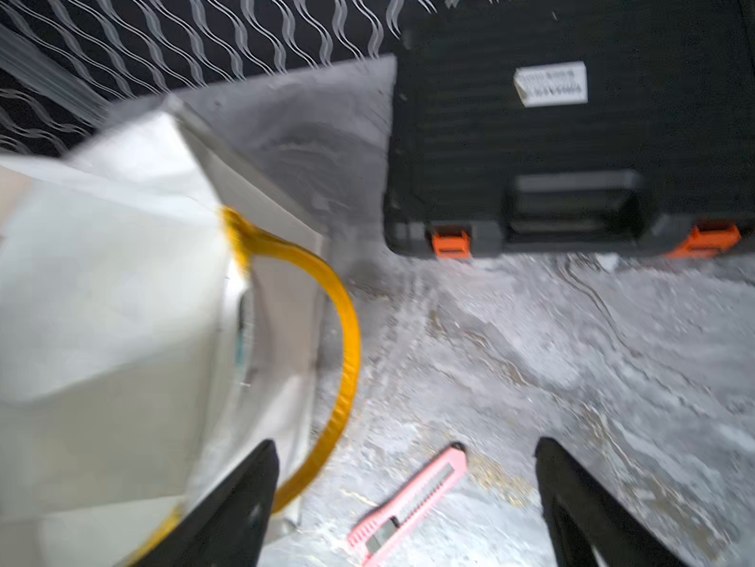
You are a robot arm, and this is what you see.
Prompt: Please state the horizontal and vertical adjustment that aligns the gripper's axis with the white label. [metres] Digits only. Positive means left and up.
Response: (-0.140, 0.108)

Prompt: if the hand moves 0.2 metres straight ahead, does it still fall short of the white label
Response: yes

